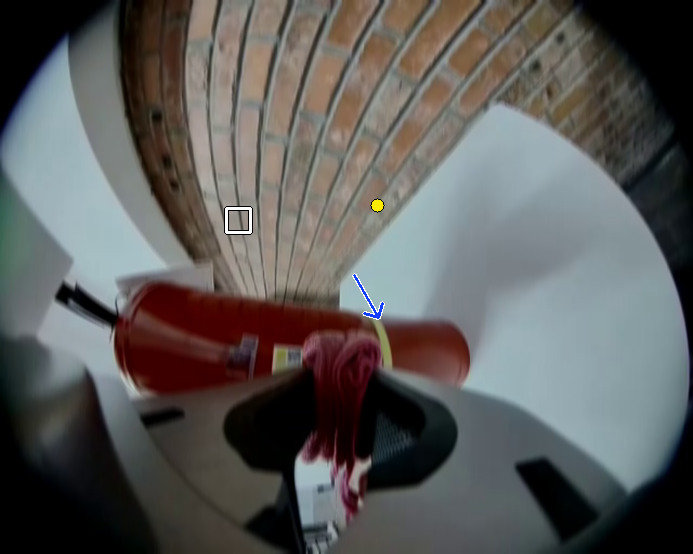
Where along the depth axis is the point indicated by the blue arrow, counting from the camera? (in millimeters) 183mm
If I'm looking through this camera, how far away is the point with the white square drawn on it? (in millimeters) 440mm
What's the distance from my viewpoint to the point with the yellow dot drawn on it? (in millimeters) 399mm
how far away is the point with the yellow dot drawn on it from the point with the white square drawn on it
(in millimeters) 414mm
